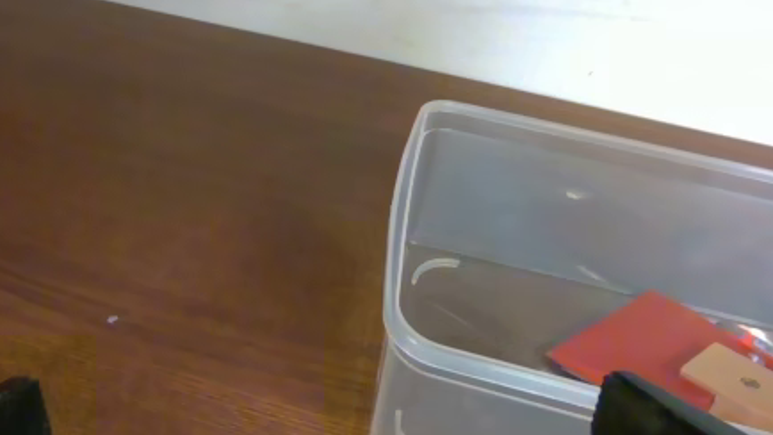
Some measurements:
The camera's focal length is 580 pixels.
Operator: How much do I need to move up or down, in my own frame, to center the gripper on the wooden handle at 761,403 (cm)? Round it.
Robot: 13 centimetres down
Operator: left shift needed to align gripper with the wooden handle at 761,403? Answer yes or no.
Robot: No
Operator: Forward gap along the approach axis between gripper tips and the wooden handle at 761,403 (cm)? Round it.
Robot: 12 centimetres
